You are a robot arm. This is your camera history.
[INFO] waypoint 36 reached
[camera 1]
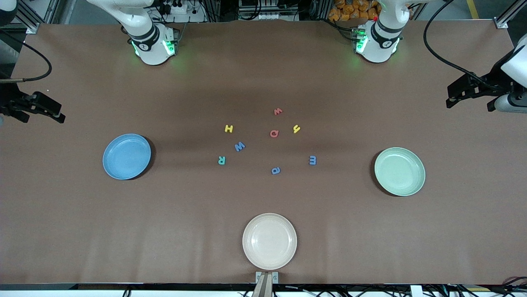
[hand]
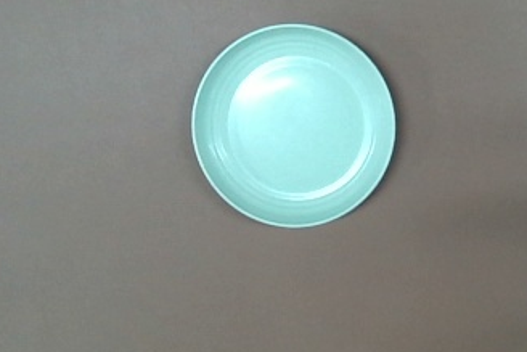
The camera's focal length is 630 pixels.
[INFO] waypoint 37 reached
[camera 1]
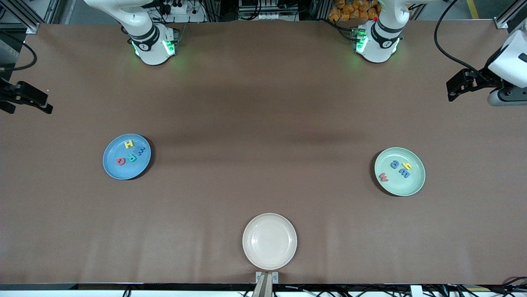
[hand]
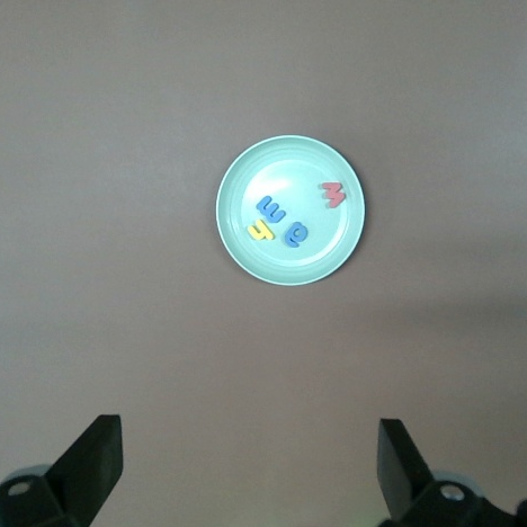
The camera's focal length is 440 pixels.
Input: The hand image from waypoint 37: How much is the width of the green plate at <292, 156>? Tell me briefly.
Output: The green plate at <292, 156>: about 0.200 m.
